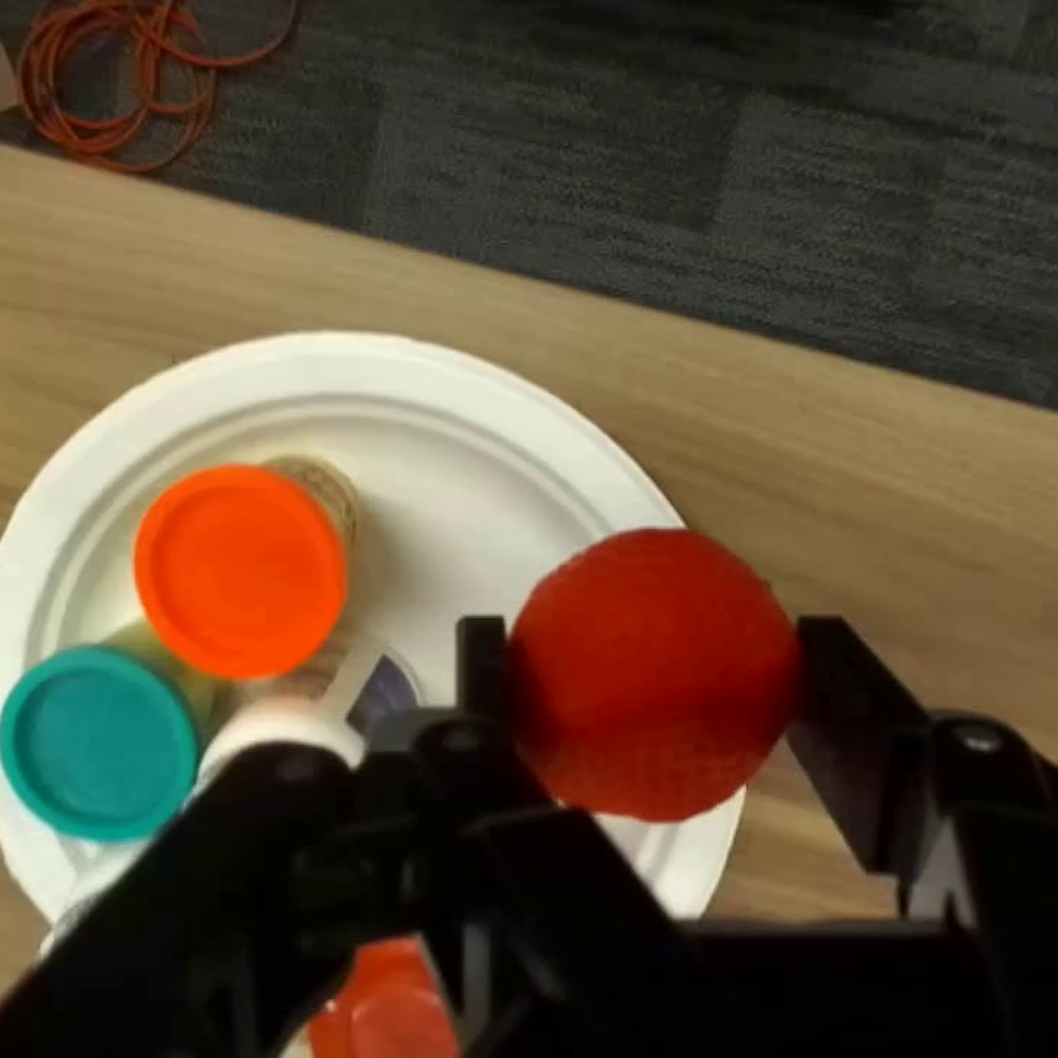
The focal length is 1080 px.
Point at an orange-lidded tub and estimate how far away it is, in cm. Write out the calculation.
Position in the image: (241, 572)
Edge pixels: (238, 464), (244, 678)
Size in pixels = √((244 − 238)² + (678 − 464)²) = 214 px
Physical size ≈ 5.2 cm
Distance from the camera = focal length × physical size ÷ size in pixels = 1080 × 5.2 ÷ 214 = 26.2 cm
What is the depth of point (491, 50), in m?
1.276
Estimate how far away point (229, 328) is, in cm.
29.7
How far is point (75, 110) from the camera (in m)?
1.361
